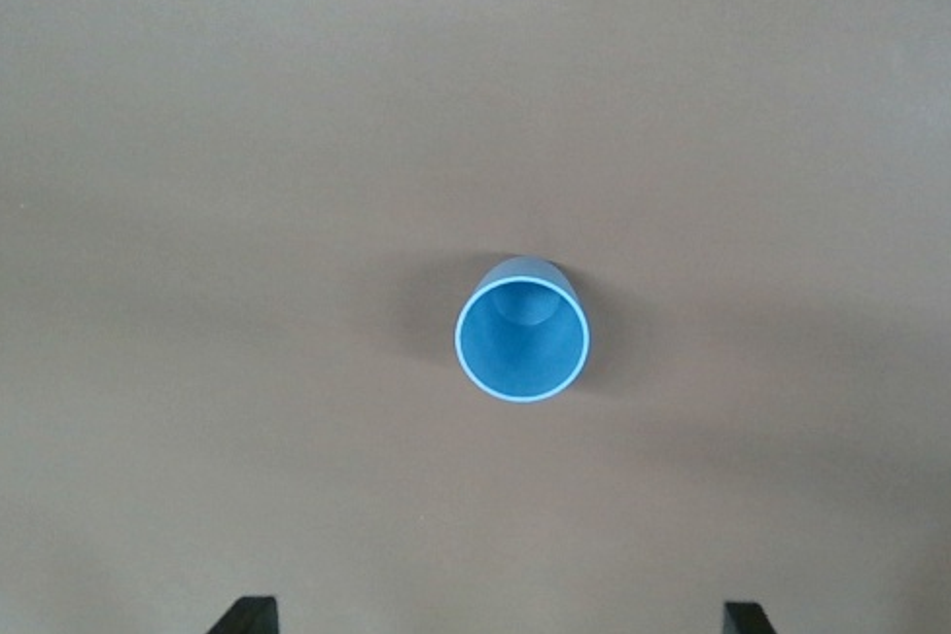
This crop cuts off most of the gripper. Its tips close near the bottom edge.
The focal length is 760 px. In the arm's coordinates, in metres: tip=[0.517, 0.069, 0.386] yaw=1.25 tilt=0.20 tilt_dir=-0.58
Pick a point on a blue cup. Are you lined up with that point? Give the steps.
Blue cup: at (524, 337)
Spot straight below the gripper: (560, 288)
Error right in the picture ≈ -0.028 m
Error up in the picture ≈ -0.048 m
Picture right, in the arm's axes = (cos(yaw), sin(yaw)) = (cos(1.25), sin(1.25)) = (0.315, 0.949)
Picture up, in the arm's axes = (-sin(yaw), cos(yaw)) = (-0.949, 0.315)
Move = error right × picture right + error up × picture up = -0.028 × (0.315, 0.949) + (-0.048) × (-0.949, 0.315) = (0.037, -0.042) m
Target = tip + move = (0.517, 0.069) + (0.037, -0.042) = (0.554, 0.027) m
Distance to move = √(0.037² + (-0.042)²) = 0.056 m
Lined up (within 0.02 m)? 0.056 ≥ 0.02, so no
